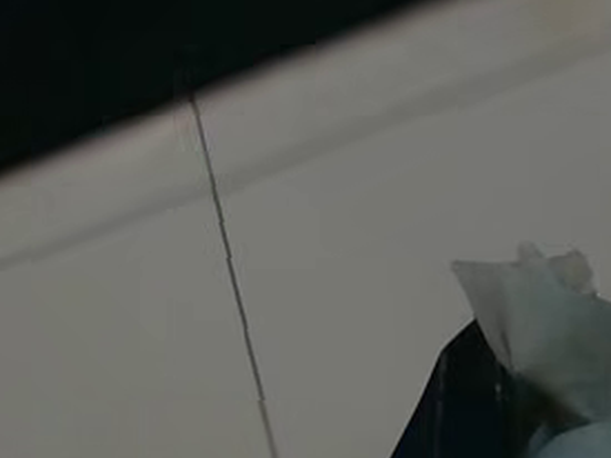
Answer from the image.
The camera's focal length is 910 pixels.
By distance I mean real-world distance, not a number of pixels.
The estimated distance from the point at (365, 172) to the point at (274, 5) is twenty centimetres.
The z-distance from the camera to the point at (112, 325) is eighty-seven centimetres.
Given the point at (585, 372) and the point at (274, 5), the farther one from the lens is the point at (274, 5).
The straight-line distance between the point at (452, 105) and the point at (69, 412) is forty-four centimetres.
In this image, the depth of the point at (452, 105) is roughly eighty-two centimetres.
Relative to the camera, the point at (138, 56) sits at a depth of ninety-three centimetres.
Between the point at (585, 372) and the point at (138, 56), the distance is eighty-nine centimetres.
